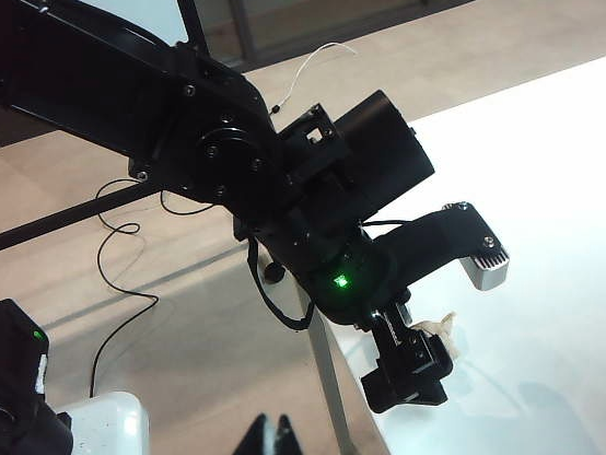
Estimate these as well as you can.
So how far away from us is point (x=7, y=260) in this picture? It's about 1.84 meters away.
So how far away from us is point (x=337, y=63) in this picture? About 2.59 meters from the camera.
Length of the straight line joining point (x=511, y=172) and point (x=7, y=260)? That's roughly 1.83 meters.
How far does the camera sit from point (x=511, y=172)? 0.58 meters, roughly.
